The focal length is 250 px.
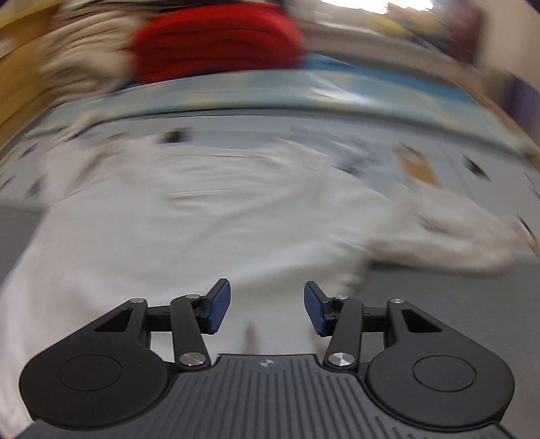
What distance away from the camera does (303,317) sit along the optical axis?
0.21 metres

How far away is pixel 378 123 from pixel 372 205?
0.27 m

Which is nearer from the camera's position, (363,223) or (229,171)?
(363,223)

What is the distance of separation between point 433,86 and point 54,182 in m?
1.26

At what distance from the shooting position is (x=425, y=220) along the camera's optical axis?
0.29m

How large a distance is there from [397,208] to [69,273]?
1.414ft

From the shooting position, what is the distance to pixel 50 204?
1.105 ft

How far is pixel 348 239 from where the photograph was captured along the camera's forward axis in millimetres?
269

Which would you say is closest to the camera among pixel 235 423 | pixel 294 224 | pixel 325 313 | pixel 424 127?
pixel 235 423

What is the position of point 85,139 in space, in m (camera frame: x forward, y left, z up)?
(0.491, 0.456, 0.216)

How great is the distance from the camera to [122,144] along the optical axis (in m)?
0.41

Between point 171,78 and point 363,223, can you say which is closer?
point 363,223

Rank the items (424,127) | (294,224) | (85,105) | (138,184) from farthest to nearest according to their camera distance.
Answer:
(85,105) > (424,127) > (138,184) > (294,224)

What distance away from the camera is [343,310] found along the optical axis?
3.36 inches

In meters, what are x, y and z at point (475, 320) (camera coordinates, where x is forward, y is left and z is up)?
(0.188, -0.224, -0.102)

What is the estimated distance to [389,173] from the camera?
0.35m

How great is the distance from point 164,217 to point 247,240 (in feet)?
0.37

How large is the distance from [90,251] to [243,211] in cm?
20.6

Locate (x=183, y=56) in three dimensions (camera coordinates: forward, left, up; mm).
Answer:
(661, 271, 551)

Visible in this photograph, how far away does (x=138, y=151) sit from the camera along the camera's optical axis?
408mm

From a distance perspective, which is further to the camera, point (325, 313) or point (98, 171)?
point (98, 171)

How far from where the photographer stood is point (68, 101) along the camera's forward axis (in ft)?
2.53

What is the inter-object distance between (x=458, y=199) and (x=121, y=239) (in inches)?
18.93
